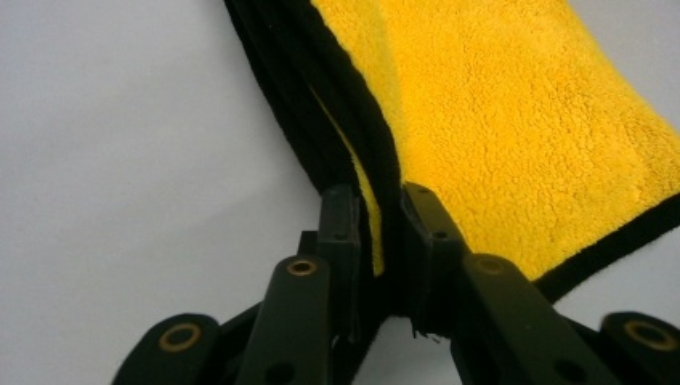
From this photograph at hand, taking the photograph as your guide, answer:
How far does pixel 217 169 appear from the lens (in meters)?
0.13

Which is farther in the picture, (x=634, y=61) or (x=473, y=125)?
(x=634, y=61)

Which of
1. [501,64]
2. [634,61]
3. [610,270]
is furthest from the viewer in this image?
[634,61]

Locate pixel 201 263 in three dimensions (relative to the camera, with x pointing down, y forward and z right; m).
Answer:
(0.024, 0.118, -0.047)

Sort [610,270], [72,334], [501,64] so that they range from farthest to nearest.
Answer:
[501,64] → [610,270] → [72,334]

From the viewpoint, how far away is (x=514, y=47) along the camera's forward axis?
15.8cm

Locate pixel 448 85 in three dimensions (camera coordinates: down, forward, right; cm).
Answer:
(-4.4, 14.3, 4.4)

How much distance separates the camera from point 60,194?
119 mm

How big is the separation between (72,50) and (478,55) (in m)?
0.17

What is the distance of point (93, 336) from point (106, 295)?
0.01m

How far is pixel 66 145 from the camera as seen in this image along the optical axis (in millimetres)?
125

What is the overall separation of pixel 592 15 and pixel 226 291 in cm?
22.5

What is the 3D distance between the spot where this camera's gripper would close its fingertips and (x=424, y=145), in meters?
0.03

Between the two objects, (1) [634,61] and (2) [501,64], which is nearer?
(2) [501,64]

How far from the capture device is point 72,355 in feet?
0.34

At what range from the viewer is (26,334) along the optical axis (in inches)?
4.12

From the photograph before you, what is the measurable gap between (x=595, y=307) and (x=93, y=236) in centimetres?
17.6

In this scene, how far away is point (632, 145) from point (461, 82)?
0.07 metres

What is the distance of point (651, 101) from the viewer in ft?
0.55

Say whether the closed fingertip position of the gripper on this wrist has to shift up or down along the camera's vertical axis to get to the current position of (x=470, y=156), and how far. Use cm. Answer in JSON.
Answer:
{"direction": "up", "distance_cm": 2.0}

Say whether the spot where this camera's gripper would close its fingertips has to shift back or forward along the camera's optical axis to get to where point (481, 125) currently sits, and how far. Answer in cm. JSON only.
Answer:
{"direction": "forward", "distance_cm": 1.9}

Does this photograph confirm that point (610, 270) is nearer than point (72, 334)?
No

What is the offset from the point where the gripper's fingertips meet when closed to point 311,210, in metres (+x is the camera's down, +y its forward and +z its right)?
(-0.001, 0.014, -0.020)

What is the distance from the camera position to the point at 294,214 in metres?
0.13

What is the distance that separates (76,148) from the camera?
125 millimetres

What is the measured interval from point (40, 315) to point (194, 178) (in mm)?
62

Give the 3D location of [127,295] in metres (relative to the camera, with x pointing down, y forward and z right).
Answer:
(0.033, 0.111, -0.069)
